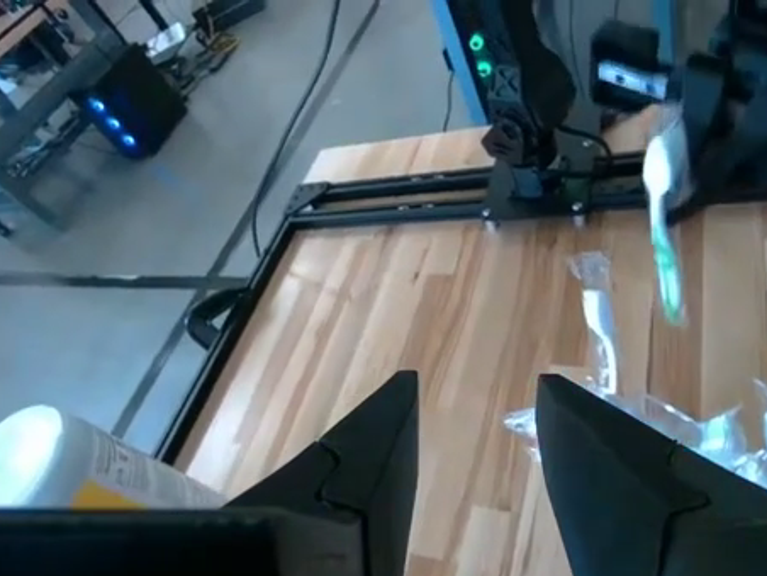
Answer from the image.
> in the cam frame, jaws up or down toward the white lid
Answer in JSON.
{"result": "down"}
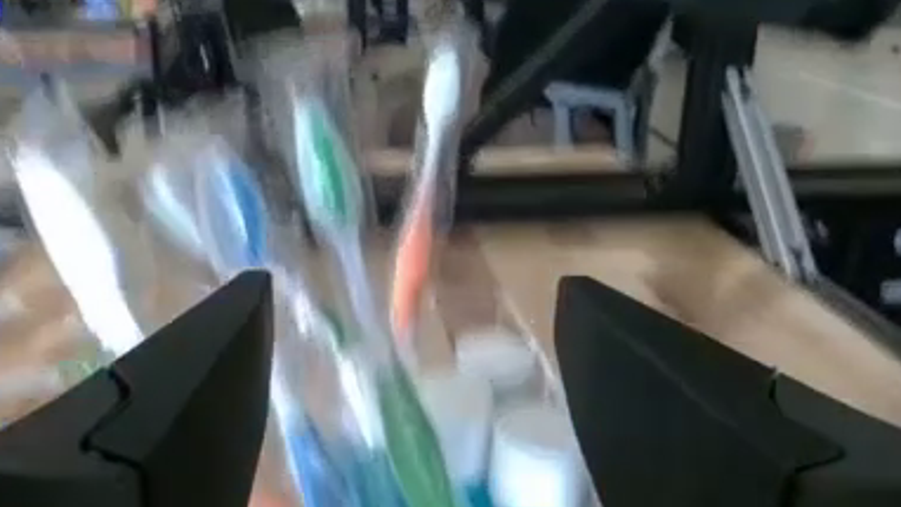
> in the cam frame, jaws up or down toward the white cap near (538, 477)
Answer in JSON.
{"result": "down"}
